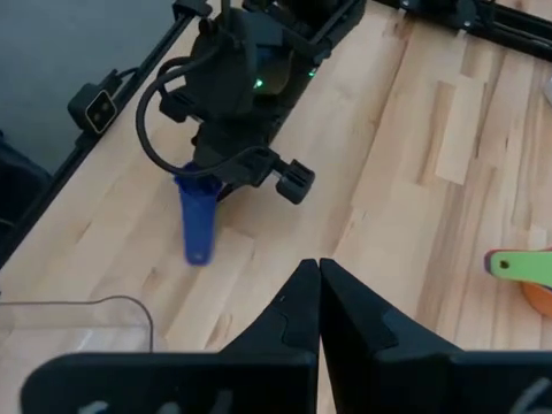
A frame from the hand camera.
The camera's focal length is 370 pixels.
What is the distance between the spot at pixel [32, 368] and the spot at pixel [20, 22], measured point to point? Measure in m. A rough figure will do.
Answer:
approx. 1.94 meters
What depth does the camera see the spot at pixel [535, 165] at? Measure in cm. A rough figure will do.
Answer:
approx. 52 centimeters
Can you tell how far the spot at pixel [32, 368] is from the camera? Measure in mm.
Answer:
approx. 373 millimeters
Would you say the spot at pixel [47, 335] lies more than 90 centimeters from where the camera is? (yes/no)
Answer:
no
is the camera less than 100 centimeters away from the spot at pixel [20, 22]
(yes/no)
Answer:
no
